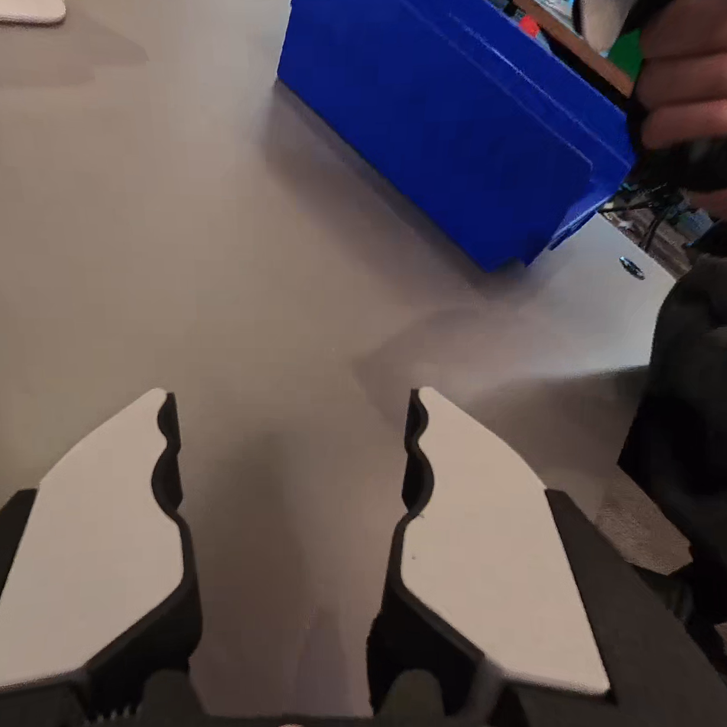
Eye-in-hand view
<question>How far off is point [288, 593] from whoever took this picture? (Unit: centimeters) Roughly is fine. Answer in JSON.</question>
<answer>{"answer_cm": 18}</answer>
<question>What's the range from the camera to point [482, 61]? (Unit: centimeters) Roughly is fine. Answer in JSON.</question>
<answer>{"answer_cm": 55}</answer>
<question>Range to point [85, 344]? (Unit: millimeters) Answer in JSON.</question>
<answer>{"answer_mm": 198}</answer>
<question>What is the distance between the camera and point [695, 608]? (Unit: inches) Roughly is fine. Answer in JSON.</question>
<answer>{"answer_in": 18}</answer>
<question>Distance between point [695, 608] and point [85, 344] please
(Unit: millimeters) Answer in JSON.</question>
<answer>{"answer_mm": 535}</answer>
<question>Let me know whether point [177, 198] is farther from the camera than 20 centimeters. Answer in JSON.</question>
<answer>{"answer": true}</answer>
